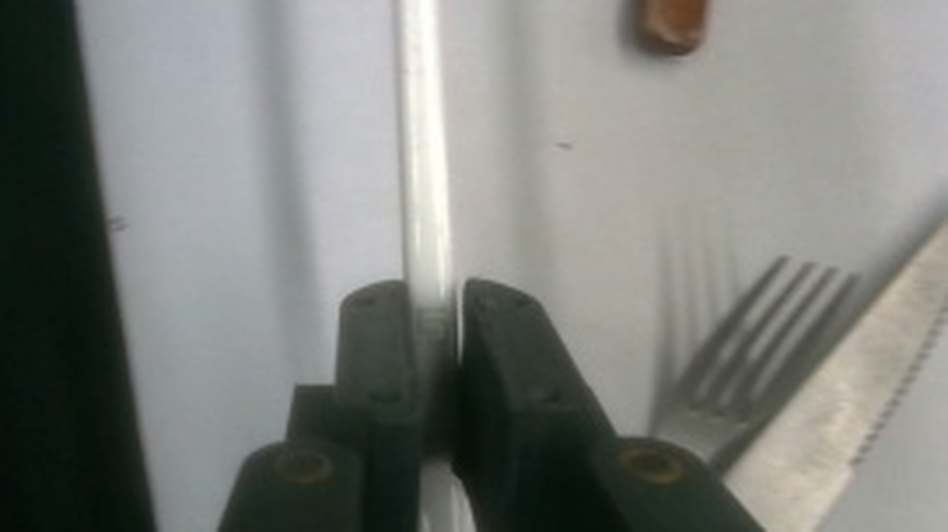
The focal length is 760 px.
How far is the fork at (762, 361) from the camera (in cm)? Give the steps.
True size ≈ 2.1 cm
Endpoints: (719, 328), (794, 386)
Size in pixels = √((794 - 719)² + (386 - 328)²) = 95 px
Depth = focal length · true size / size in pixels = 760 · 2.1 / 95 = 16.8 cm
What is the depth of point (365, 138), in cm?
16.2
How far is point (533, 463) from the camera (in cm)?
7.4
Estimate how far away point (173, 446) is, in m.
0.158
